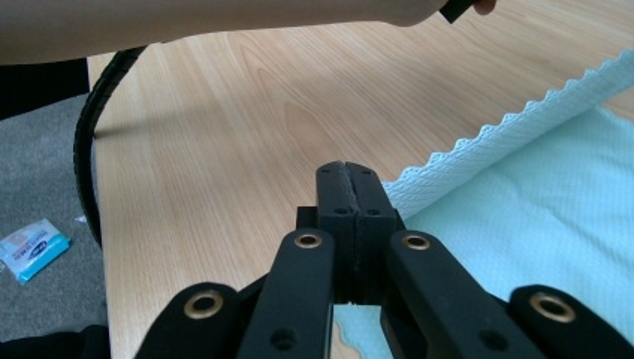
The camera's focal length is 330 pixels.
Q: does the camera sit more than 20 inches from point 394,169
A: no
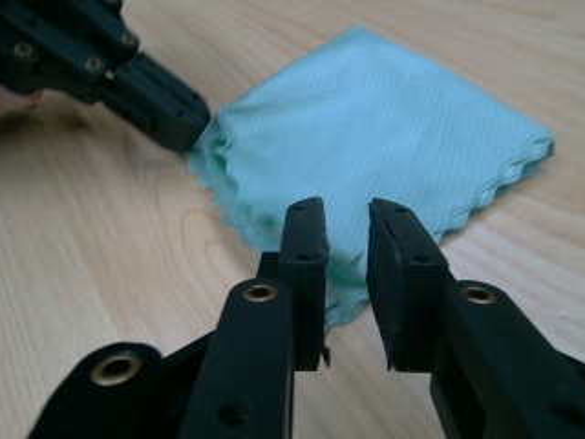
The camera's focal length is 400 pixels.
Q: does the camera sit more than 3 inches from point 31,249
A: yes
